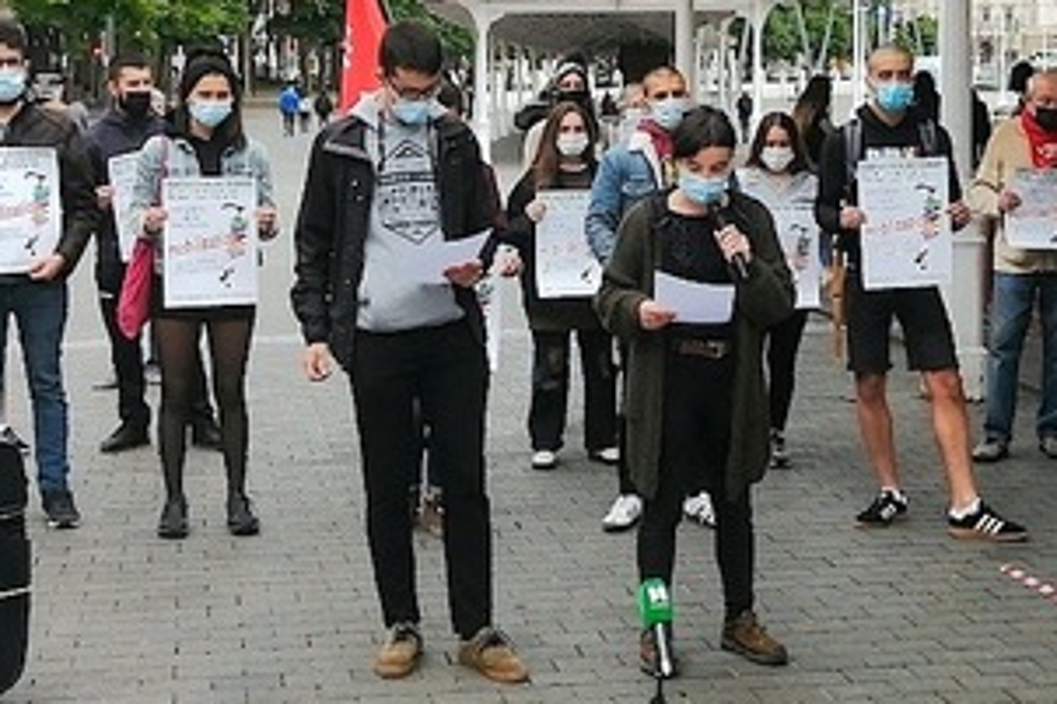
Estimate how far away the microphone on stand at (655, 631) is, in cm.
580.9
